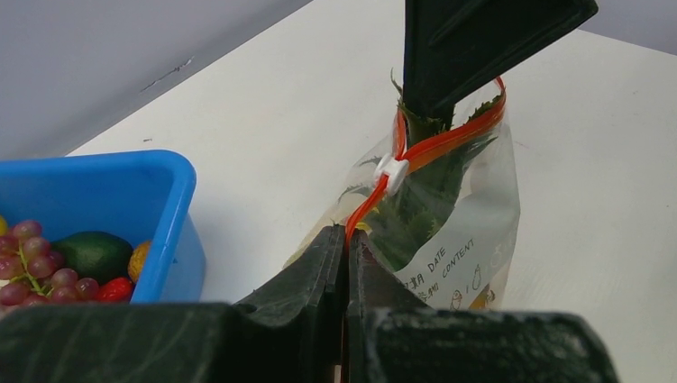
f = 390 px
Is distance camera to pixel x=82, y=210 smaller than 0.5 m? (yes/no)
Yes.

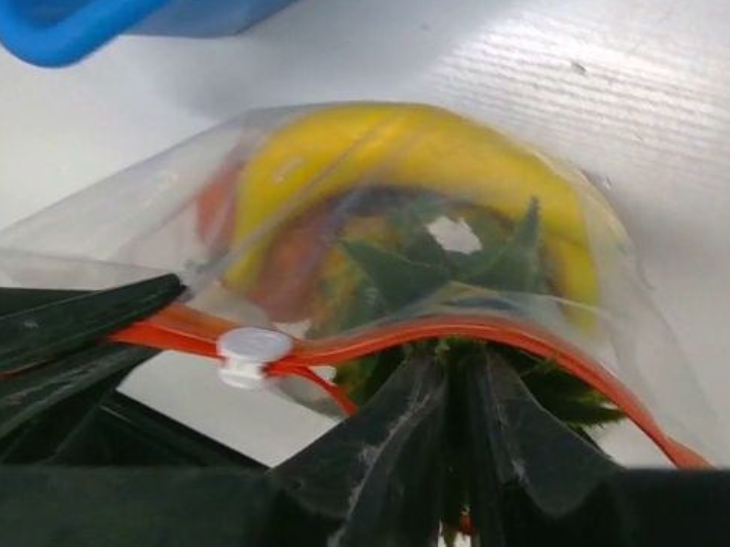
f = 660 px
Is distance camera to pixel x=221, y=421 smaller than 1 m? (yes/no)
Yes.

